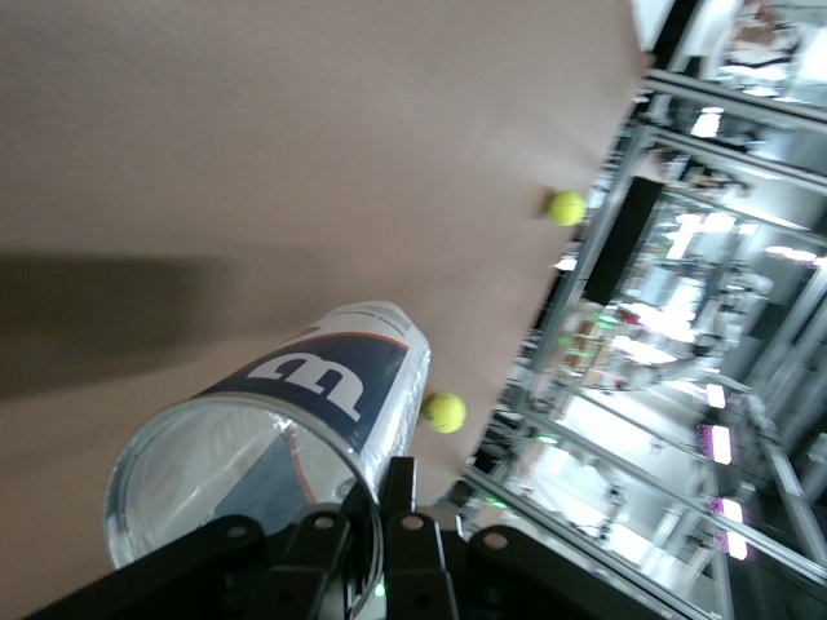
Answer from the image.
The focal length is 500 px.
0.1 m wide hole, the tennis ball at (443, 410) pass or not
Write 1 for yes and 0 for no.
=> 1
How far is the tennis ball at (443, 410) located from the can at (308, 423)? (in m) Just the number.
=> 0.75
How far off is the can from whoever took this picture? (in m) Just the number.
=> 0.13
